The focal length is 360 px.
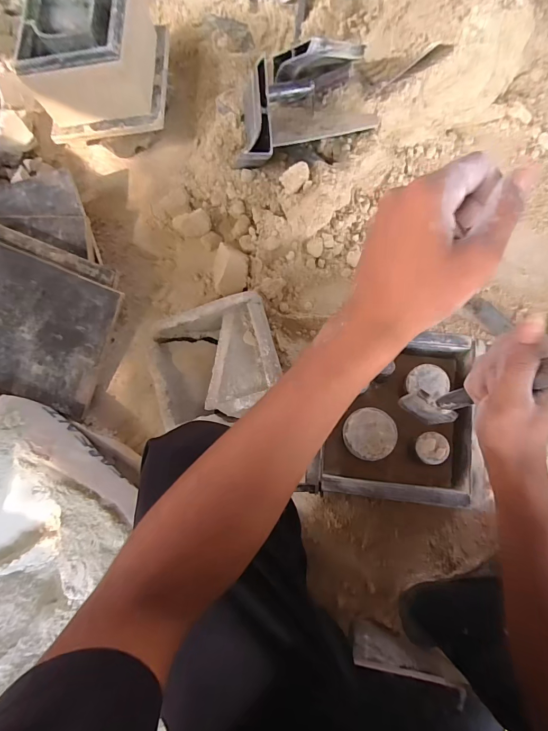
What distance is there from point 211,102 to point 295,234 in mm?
362

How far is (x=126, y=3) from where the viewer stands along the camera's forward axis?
66.5 centimetres

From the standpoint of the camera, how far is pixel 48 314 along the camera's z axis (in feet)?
2.07

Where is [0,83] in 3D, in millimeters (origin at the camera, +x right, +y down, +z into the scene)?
(-585, -600, 819)

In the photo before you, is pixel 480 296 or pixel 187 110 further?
pixel 187 110

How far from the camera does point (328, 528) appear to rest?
58.9 cm

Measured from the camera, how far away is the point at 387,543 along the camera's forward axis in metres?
0.57

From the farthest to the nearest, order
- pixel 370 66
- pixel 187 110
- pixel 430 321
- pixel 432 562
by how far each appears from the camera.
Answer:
1. pixel 187 110
2. pixel 370 66
3. pixel 432 562
4. pixel 430 321

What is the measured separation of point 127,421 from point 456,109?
0.85 meters

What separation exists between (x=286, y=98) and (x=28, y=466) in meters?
0.77

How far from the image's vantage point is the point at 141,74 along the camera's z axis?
0.71 m

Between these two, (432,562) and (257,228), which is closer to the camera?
(432,562)

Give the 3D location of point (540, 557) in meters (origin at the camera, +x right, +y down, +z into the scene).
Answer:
(0.204, 0.147, 0.257)

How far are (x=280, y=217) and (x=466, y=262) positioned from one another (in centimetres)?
51.8

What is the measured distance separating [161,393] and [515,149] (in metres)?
0.80

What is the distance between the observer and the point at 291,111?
0.72 m

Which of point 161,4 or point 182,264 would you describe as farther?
point 161,4

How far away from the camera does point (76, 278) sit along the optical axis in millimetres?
624

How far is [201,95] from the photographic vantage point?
2.631 ft

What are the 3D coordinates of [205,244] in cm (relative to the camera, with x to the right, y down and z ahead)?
(-13.4, -23.5, 72.6)

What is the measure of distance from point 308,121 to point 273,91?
7.9 cm

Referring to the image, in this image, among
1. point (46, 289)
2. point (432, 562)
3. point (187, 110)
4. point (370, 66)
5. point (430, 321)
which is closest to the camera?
point (430, 321)

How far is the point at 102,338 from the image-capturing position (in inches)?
25.54
